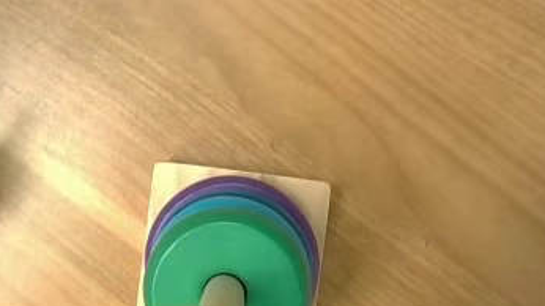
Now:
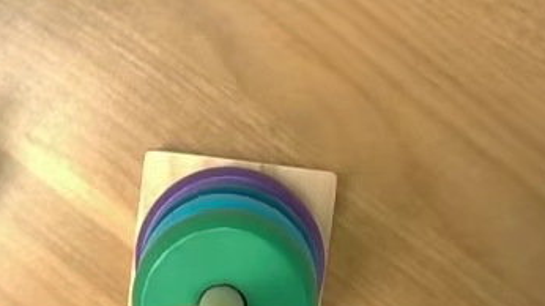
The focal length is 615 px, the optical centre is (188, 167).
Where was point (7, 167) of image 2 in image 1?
[25, 178]
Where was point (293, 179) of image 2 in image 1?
[291, 186]
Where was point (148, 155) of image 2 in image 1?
[157, 166]
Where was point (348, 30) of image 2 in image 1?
[341, 54]
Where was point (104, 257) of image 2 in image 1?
[115, 262]
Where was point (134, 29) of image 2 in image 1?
[145, 52]
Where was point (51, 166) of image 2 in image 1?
[66, 177]
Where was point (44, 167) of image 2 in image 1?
[60, 179]
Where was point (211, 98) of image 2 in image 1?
[215, 115]
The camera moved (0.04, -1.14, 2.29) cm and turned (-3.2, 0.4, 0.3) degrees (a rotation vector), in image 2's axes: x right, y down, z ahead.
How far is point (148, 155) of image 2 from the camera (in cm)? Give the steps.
Same point in image 1: (157, 166)
Lens distortion: small
With the camera's turn undone = (157, 166) rotated by (3.2, -0.4, -0.3) degrees = (153, 132)
Parallax in y = 132 - 155 = -23 px
Pixels from centre = 132 - 167 = -35 px
Depth = (focal length * move down - pixels from centre * move ahead) / parallax = (615 * (-1.14) - (-35) * 2.29) / (-23) = (-701.1 - (-80.15)) / (-23) = -620.95 / (-23) = 27.0 cm
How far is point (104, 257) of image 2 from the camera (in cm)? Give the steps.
Same point in image 1: (115, 262)
Lens distortion: small
With the camera's turn undone = (115, 262) rotated by (3.2, -0.4, -0.3) degrees = (112, 228)
Parallax in y = 228 - 257 = -29 px
Pixels from centre = 228 - 167 = 61 px
Depth = (focal length * move down - pixels from centre * move ahead) / parallax = (615 * (-1.14) - 61 * 2.29) / (-29) = (-701.1 - 139.69) / (-29) = -840.79 / (-29) = 29.0 cm
